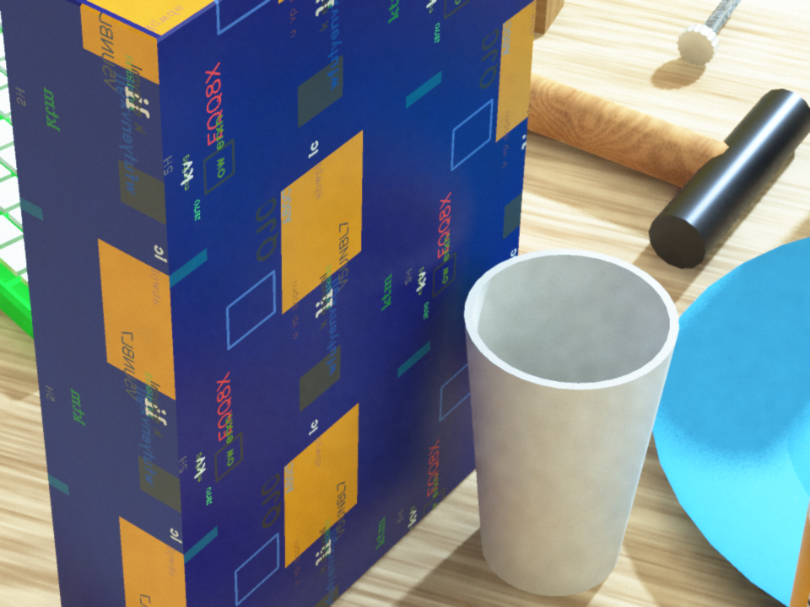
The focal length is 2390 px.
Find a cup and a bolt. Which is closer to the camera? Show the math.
Cup: pixel (559, 432), depth ≈ 80.5 cm
Bolt: pixel (704, 36), depth ≈ 111.9 cm
Depths: 80.5 < 111.9
Closer to the camera: cup
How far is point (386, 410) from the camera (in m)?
0.835
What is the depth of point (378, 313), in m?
0.799
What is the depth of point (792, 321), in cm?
97.6
